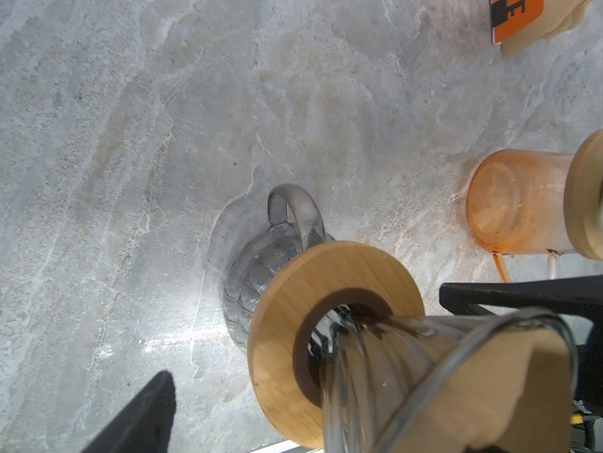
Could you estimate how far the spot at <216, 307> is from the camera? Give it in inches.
9.1 in
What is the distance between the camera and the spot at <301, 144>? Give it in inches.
9.7 in
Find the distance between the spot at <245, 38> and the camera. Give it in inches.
8.7 in
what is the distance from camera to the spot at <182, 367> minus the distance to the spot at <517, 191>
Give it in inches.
-1.9 in
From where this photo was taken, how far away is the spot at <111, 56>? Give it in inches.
7.4 in
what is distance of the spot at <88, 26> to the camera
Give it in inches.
7.2 in
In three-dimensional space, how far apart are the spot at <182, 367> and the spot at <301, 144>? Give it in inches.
7.7 in
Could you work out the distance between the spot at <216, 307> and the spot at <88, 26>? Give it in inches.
8.1 in
